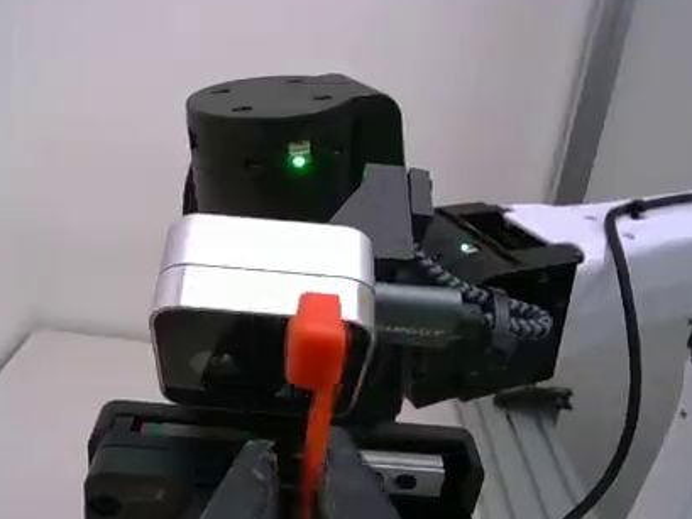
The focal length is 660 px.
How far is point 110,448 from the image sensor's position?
6.36 inches

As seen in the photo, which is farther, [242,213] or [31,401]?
[31,401]

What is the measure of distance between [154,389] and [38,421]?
165 millimetres

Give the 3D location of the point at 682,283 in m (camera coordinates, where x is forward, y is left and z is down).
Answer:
(0.329, -0.161, 0.011)

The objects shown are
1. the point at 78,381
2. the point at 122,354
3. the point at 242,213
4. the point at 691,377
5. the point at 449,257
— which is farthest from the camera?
the point at 122,354

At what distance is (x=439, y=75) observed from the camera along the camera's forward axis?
0.880 meters

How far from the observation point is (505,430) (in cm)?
92.2

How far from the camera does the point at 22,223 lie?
3.230 feet

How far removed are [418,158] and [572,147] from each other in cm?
20.1

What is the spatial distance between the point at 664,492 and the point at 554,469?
417 mm

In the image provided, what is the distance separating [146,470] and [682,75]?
0.879m

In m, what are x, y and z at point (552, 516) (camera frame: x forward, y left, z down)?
(0.787, -0.235, 0.294)

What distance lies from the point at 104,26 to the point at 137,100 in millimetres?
108

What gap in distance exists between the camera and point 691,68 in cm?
84.0

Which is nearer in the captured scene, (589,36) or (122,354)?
(589,36)

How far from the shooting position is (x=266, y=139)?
20.3cm

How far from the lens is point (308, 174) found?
0.695ft

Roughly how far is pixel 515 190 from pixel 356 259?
2.799 ft

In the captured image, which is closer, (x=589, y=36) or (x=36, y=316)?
(x=589, y=36)

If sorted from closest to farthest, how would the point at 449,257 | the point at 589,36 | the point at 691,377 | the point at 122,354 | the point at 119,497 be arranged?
the point at 119,497
the point at 449,257
the point at 691,377
the point at 589,36
the point at 122,354

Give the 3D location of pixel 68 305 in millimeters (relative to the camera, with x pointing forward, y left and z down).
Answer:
(1038, 448, 74)

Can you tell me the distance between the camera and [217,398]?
0.506 feet

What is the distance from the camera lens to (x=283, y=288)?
125 mm
